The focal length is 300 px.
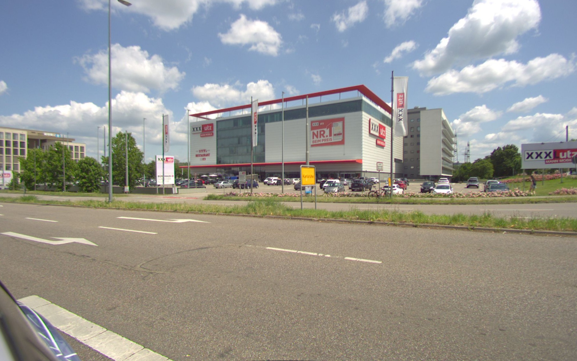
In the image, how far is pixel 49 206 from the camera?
18.9 meters

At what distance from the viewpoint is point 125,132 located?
47058mm

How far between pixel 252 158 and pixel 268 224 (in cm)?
2600

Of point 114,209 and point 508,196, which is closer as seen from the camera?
point 114,209

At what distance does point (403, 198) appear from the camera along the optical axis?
2172 centimetres

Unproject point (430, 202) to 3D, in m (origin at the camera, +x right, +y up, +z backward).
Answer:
(9.68, -1.46, -19.78)

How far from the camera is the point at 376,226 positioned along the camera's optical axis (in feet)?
26.6

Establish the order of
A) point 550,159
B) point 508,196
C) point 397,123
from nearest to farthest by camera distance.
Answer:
point 508,196
point 397,123
point 550,159

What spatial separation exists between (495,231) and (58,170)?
251 ft

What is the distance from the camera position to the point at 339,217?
9166mm

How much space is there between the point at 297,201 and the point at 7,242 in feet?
63.1

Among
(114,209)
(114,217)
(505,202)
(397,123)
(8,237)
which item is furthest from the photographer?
(397,123)

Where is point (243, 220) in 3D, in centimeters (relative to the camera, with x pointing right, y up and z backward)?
(-135, -133, -1011)

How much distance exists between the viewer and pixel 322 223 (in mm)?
8862

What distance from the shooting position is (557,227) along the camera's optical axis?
652cm

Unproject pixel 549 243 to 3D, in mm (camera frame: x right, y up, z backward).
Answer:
(5124, -1196, -5796)

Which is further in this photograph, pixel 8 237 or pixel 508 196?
pixel 508 196

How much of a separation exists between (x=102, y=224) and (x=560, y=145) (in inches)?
2544

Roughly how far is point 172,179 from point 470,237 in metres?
45.4

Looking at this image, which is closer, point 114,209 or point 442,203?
point 114,209

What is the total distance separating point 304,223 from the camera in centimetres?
888

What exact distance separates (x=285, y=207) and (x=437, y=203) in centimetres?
1278

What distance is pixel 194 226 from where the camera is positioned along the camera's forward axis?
9.20 meters
